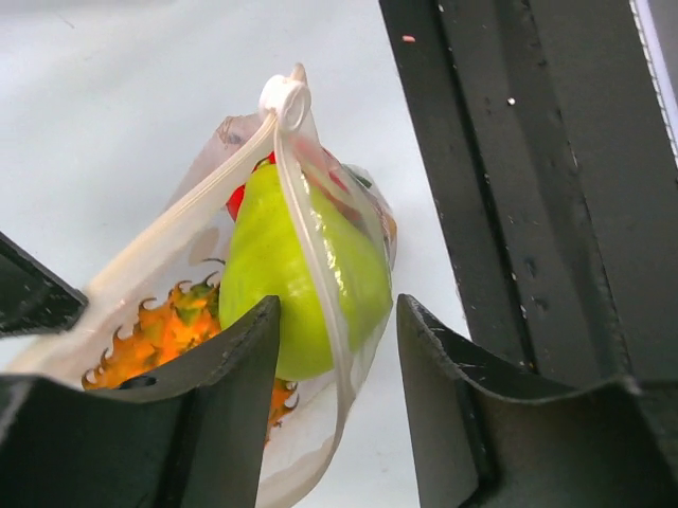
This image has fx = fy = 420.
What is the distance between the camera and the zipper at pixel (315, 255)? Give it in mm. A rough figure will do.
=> 149 mm.
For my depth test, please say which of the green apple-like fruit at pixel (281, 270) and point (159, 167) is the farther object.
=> Point (159, 167).
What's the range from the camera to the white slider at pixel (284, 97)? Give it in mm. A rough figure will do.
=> 147 mm.
